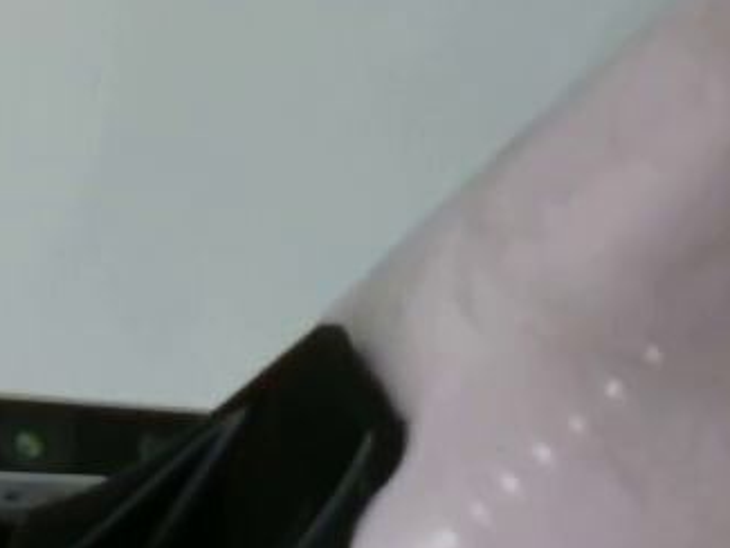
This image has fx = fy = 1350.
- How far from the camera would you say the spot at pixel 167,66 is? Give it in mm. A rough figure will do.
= 388
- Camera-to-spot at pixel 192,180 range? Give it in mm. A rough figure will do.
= 411
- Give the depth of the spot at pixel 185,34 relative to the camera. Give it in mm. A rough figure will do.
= 382
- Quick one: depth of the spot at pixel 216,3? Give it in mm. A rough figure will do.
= 376
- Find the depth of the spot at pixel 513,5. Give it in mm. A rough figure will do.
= 378
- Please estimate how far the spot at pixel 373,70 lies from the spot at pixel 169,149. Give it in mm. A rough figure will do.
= 66
